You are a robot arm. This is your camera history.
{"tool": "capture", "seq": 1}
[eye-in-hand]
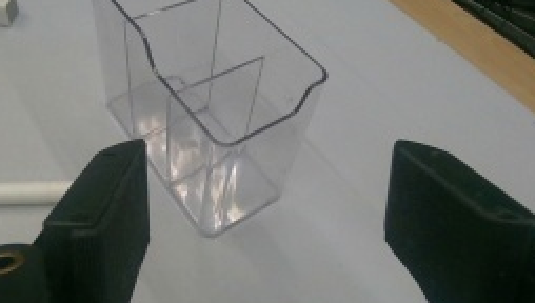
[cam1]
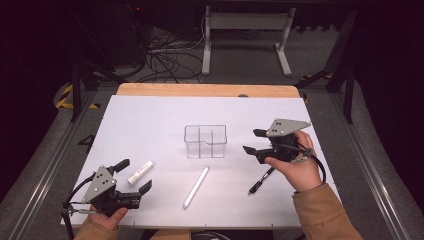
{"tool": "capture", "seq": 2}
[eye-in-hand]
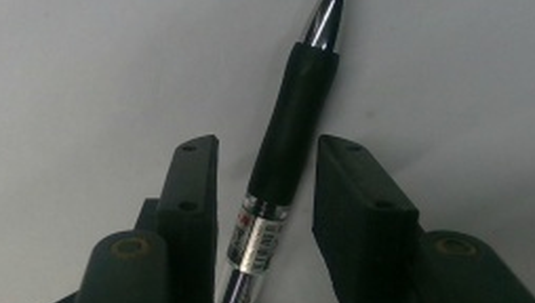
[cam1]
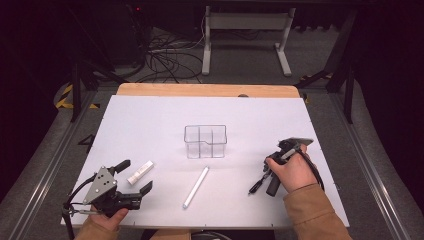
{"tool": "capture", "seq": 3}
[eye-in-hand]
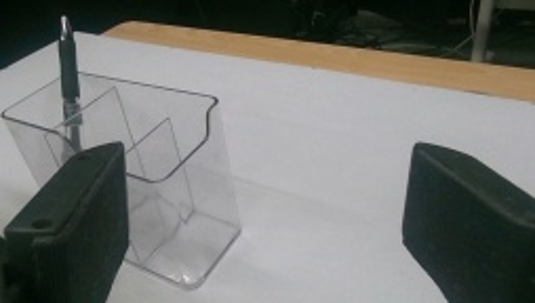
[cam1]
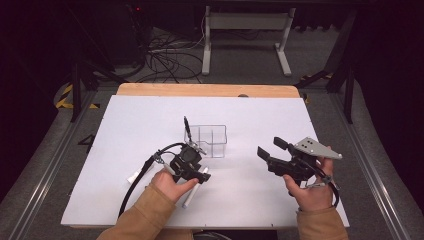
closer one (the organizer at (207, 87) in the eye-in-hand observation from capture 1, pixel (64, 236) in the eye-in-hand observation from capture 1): pixel (64, 236) in the eye-in-hand observation from capture 1
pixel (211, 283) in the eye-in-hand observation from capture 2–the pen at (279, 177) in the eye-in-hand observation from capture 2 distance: 4.1 centimetres
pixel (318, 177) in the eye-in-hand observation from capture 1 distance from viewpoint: 30.5 centimetres
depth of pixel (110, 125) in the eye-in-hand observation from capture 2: 12.2 centimetres
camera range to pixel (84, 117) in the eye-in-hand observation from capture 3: 27.5 centimetres
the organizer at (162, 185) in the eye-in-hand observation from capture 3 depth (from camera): 22.2 centimetres
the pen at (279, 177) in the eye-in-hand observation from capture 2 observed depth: 10.9 centimetres
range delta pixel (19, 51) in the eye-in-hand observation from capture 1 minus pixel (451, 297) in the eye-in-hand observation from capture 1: 24.0 centimetres
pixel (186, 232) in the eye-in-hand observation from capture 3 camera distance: 24.9 centimetres
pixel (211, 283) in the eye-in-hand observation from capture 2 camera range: 7.2 centimetres
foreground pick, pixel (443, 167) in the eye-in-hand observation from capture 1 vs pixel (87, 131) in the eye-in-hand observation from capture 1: pixel (443, 167) in the eye-in-hand observation from capture 1
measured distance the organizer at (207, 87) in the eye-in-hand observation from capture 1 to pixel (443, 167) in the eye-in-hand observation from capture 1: 15.9 centimetres
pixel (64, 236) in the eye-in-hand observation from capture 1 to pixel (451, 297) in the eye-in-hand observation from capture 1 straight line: 6.4 centimetres
